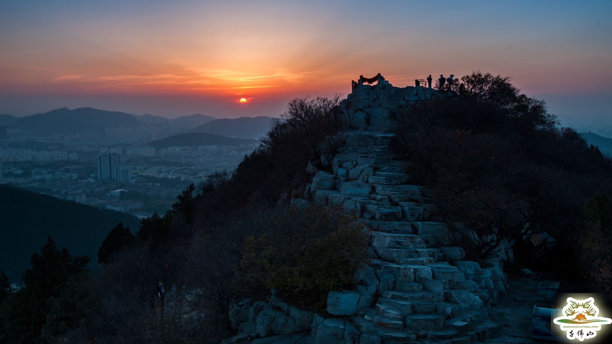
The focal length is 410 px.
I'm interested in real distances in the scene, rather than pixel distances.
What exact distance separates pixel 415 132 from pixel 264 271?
12384 mm

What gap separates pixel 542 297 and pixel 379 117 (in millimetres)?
18147

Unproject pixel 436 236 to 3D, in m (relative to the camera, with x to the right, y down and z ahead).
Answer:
(4.66, 2.32, 14.54)

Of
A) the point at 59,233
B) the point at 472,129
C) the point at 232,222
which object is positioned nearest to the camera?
the point at 232,222

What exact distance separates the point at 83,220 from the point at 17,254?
1167cm

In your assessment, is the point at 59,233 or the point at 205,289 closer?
the point at 205,289

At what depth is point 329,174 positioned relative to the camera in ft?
69.2

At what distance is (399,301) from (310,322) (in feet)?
8.38

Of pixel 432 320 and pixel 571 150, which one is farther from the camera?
pixel 571 150

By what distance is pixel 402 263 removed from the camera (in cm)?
1248

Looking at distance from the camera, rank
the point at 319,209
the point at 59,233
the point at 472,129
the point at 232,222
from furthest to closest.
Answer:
the point at 59,233
the point at 472,129
the point at 232,222
the point at 319,209

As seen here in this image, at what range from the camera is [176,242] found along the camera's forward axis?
28.7 meters

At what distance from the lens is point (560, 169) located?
20.1m

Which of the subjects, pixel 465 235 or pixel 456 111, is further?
pixel 456 111

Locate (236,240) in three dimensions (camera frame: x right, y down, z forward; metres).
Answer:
(-2.61, 2.56, 15.20)

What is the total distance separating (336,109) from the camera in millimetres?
28375

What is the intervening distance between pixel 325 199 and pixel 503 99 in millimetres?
18815

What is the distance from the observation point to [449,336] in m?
9.93

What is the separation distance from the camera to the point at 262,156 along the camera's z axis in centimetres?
3011

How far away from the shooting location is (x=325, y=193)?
60.2ft

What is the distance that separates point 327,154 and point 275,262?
11.5 metres

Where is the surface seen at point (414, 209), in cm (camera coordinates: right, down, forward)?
(417, 145, 1569)

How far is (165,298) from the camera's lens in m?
18.2
